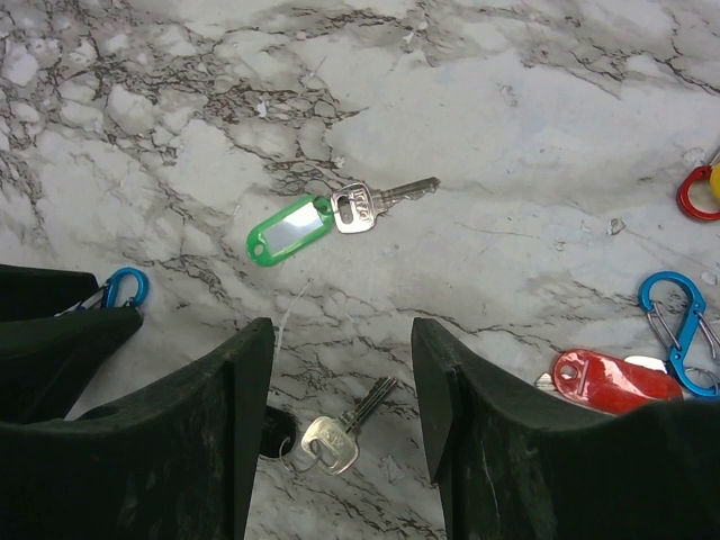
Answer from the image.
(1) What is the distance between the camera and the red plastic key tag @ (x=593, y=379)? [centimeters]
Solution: 18.1 cm
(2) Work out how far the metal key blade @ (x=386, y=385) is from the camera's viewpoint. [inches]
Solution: 7.8 in
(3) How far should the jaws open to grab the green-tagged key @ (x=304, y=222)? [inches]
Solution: 0.8 in
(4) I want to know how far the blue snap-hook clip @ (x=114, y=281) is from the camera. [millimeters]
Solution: 236 mm
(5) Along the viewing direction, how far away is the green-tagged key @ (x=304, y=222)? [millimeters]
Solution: 219 mm
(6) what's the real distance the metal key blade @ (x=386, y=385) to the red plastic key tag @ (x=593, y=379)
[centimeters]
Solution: 8.6 cm
